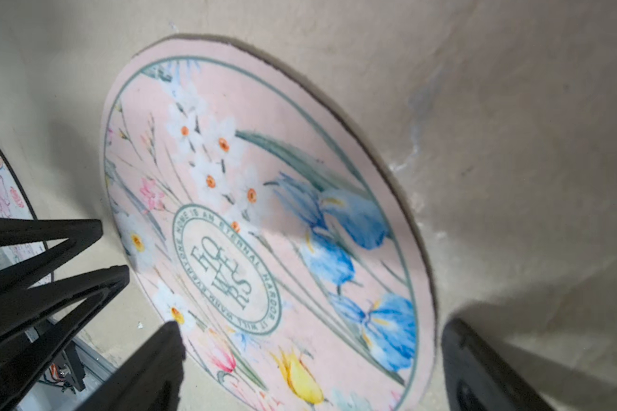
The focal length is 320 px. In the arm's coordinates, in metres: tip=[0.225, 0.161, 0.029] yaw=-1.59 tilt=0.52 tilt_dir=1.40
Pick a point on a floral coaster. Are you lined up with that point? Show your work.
Floral coaster: at (270, 241)
Spot straight below the gripper: (346, 293)
Error right in the image ≈ -0.033 m
Error up in the image ≈ 0.009 m
Image right, in the arm's axes = (cos(yaw), sin(yaw)) = (cos(-1.59), sin(-1.59)) = (-0.019, -1.000)
Image up, in the arm's axes = (-sin(yaw), cos(yaw)) = (1.000, -0.019)
Move = error right * image right + error up * image up = -0.033 * (-0.019, -1.000) + 0.009 * (1.000, -0.019) = (0.010, 0.033) m
Target = tip + move = (0.225, 0.161) + (0.010, 0.033) = (0.235, 0.194) m
Length of the move = sqrt(0.010^2 + 0.033^2) = 0.034 m
Lined up (within 0.02 m)? 0.034 >= 0.02, so no
